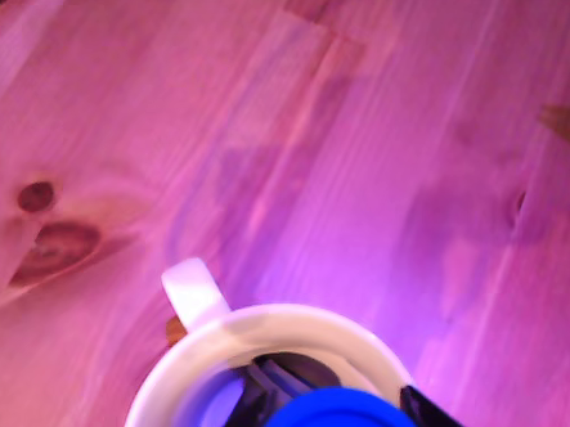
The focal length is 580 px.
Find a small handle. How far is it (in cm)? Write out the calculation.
Location: (191, 288)
Opposite edges: (171, 304), (214, 283)
Apparent size = √((214 − 171)² + (304 − 283)²) = 48 px
Physical size ≈ 1.4 cm
Depth = focal length × physical size ÷ apparent size = 580 × 1.4 ÷ 48 = 16.9 cm
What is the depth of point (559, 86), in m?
0.280
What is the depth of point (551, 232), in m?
0.260
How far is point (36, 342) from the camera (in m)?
0.231
